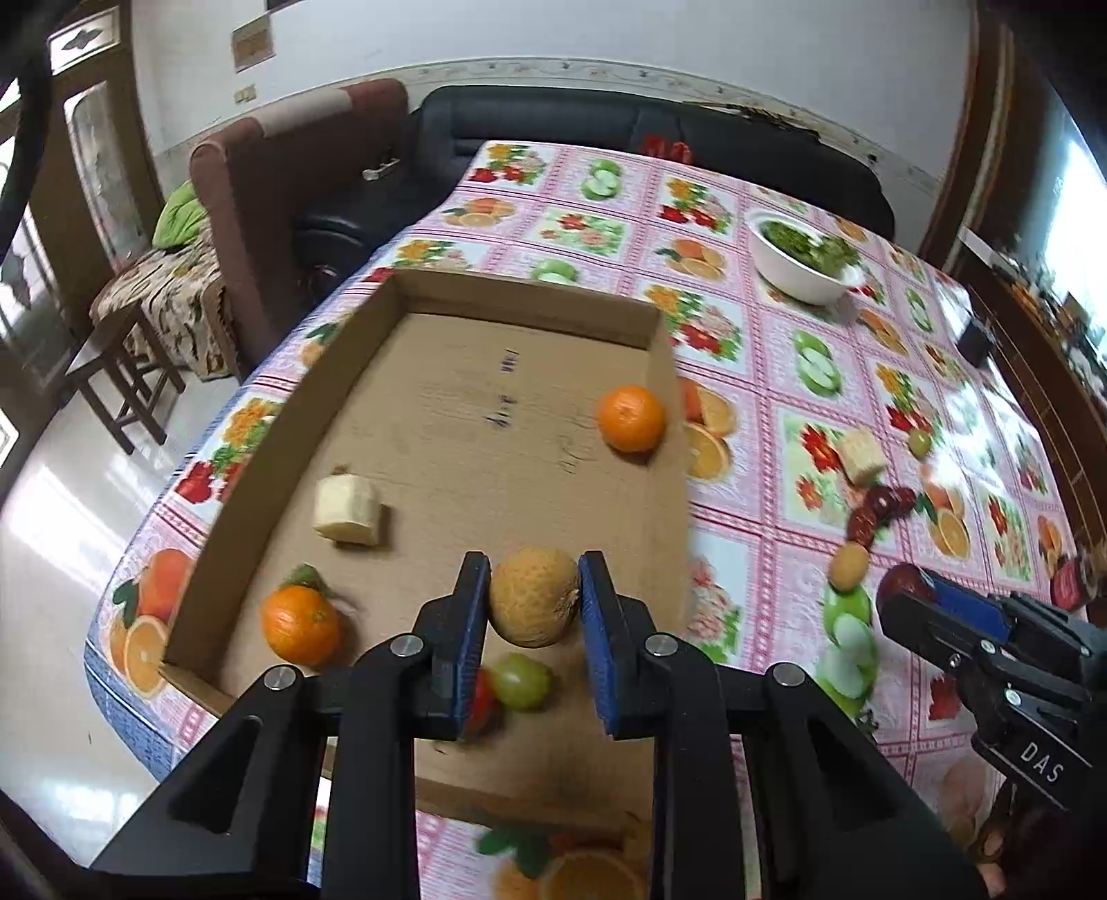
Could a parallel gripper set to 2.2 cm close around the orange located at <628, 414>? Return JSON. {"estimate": false}
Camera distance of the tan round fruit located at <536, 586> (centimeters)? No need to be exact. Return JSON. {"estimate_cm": 11}
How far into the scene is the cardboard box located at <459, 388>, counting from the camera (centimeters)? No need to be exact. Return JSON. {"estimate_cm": 26}
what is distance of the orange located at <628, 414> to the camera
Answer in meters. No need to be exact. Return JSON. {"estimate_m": 0.22}
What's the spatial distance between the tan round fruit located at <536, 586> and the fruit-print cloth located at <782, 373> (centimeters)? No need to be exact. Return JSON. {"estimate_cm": 29}
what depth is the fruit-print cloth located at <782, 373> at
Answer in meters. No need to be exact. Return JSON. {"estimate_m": 0.30}
